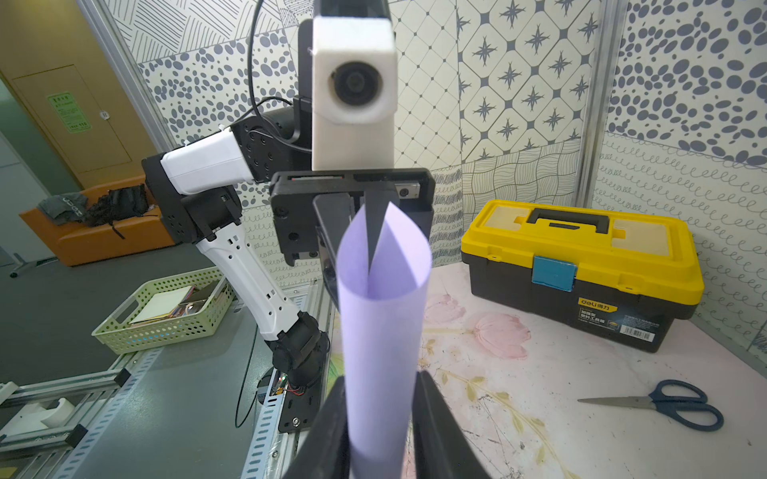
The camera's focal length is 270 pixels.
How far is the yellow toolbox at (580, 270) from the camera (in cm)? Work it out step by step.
True span ≈ 22.0 cm
Edges: (564, 323), (600, 210)
Apparent span = √((600 − 564)² + (323 − 210)²) = 119 px
Distance from the camera = focal length × true span / apparent span = 270 × 22.0 / 119 = 49.9 cm
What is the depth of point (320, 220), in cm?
13.8
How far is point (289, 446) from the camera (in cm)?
46.2
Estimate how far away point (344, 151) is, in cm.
15.7
